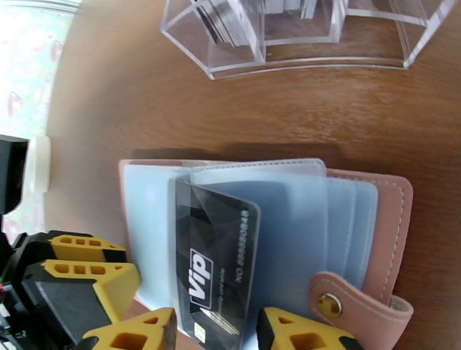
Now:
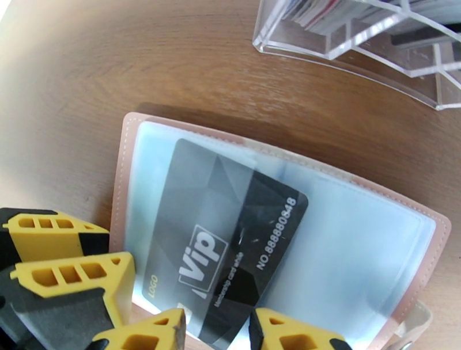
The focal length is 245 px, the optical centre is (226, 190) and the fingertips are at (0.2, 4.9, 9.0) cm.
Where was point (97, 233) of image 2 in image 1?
[117, 250]
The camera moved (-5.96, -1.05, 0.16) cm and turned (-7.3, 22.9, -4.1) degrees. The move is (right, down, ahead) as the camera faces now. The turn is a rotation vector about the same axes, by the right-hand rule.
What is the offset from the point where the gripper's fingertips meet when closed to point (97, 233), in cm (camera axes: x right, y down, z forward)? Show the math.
Same point in image 1: (117, 250)
Lens distortion: small
With the camera's turn undone = (117, 250) rotated by (7.3, -22.9, 4.1) degrees = (-35, 217)
Shift in x = -35 - 97 = -132 px
Pixels from centre = -35 - 226 = -261 px
Depth = (focal length · move right - pixels from centre · move ahead) / shift = (245 · (-5.96) - (-261) · 0.16) / (-132) = (-1460.2 - (-41.76)) / (-132) = -1418.44 / (-132) = 10.7 cm
Right of the camera ≈ -6.4 cm
Down from the camera ≈ 2.1 cm
From the fingertips = (right, down, depth) - fingertips = (-6.4, 2.1, 10.7) - (0.2, 4.9, 9.0) = (-6.6, -2.8, 1.7) cm
Between the fingers? no
